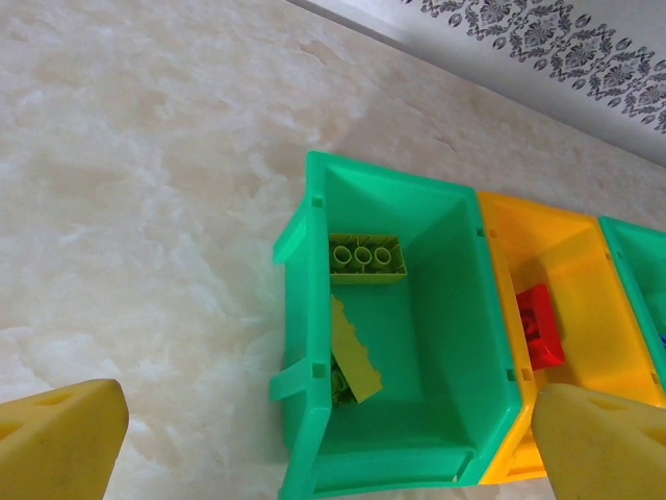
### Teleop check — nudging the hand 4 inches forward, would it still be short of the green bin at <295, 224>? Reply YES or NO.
YES

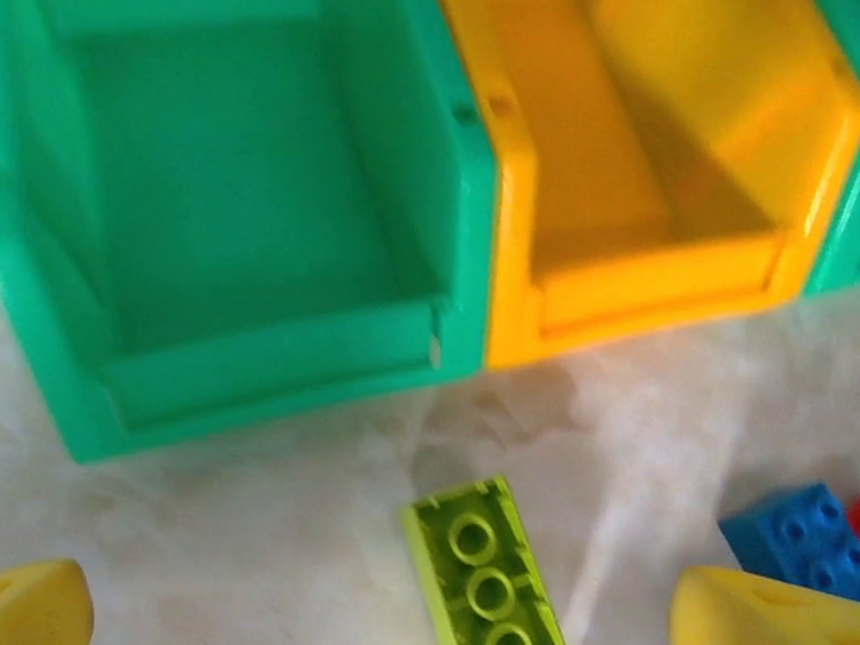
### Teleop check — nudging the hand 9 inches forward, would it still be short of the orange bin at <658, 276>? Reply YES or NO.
NO

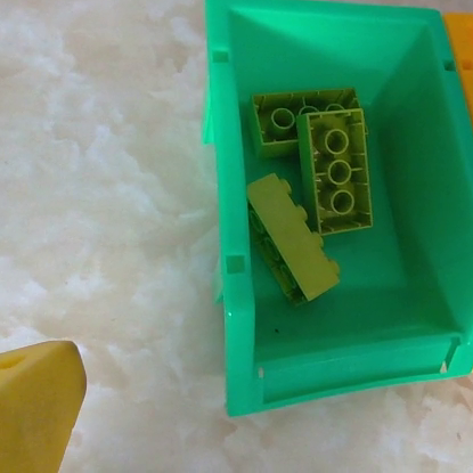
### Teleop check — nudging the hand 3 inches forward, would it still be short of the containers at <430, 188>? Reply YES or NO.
YES

